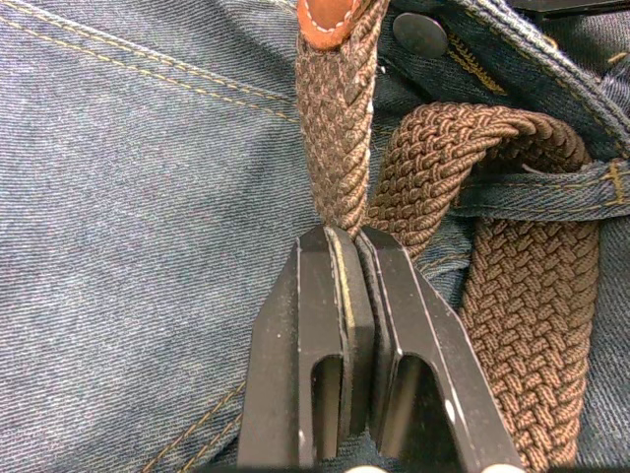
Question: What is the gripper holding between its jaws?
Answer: a brown braided belt

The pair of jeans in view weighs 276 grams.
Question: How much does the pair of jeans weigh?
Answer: The pair of jeans weighs 276 grams.

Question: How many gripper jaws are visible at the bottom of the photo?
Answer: Two

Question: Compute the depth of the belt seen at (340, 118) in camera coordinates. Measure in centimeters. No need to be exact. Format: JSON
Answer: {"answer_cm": 8}

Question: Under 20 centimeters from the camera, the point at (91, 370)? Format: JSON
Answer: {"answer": true}

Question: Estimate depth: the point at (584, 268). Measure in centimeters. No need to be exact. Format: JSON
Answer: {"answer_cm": 10}

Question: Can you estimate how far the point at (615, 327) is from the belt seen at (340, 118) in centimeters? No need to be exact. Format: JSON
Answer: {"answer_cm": 8}

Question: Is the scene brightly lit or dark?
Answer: Bright

